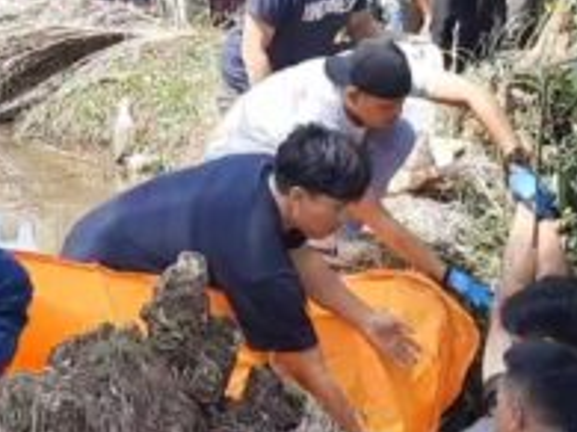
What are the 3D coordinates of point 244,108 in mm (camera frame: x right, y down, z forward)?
(-117, -288, 4903)

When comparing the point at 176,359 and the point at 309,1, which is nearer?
the point at 176,359

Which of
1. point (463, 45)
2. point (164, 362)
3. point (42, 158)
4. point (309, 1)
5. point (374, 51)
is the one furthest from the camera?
point (42, 158)

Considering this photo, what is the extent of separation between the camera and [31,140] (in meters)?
9.80

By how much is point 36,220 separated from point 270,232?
4584 mm

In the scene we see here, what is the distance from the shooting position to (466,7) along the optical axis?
786cm

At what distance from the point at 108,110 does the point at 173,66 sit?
41 cm

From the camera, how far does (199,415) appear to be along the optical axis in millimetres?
3157

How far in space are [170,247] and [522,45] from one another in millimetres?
2926

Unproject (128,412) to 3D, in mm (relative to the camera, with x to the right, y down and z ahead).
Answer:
(-261, 322, 2986)

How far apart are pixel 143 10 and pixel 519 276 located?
610cm

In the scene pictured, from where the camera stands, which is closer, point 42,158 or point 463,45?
point 463,45

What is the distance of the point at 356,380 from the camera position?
435 centimetres

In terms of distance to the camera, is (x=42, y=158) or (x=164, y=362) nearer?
(x=164, y=362)

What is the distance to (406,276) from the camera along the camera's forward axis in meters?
4.73

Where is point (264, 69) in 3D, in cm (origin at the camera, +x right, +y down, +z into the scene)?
(-7, -45, 565)

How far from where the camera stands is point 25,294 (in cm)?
367

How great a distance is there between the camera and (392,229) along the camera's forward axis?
4754mm

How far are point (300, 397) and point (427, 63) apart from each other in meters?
2.51

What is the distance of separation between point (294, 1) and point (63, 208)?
3.08 meters

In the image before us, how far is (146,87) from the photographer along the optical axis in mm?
9265

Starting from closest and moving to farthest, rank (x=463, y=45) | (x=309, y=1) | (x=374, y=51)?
1. (x=374, y=51)
2. (x=309, y=1)
3. (x=463, y=45)

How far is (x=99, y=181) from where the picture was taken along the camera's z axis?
8.87 m
